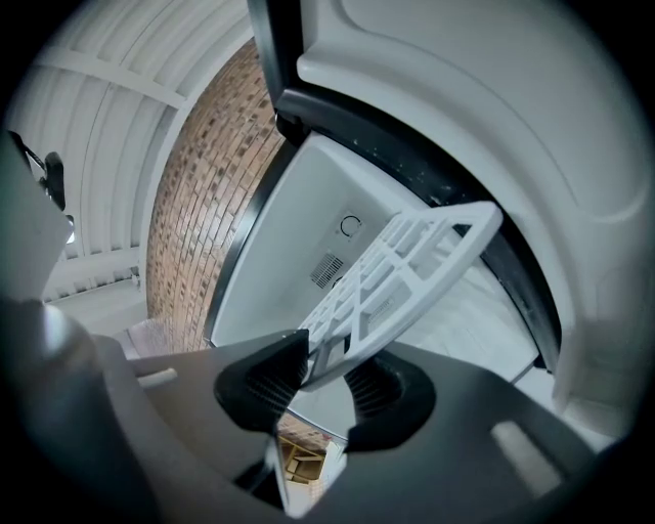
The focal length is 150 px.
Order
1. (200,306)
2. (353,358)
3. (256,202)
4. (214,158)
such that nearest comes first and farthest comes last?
(353,358), (256,202), (214,158), (200,306)

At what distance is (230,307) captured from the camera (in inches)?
8.51

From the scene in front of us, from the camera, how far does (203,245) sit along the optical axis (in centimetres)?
65.3

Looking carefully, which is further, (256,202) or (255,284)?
(255,284)

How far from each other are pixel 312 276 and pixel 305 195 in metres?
0.237

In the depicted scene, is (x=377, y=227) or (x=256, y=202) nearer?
(x=256, y=202)

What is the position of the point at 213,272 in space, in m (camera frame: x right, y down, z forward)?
(-0.566, 0.080, 0.662)

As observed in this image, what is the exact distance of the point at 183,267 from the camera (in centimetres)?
72.9

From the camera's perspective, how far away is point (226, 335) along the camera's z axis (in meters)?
0.253

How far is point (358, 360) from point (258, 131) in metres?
0.766

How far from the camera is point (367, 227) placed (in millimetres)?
322

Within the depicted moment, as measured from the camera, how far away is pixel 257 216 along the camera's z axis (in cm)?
15.5

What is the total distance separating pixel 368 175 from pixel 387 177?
1.6cm

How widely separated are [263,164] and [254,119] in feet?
0.796

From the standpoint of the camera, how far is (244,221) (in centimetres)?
16.0

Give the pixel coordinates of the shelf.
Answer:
(400,271)

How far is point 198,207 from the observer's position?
0.627 m

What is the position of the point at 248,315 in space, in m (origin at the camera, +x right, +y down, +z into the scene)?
(-0.164, 0.122, 0.286)
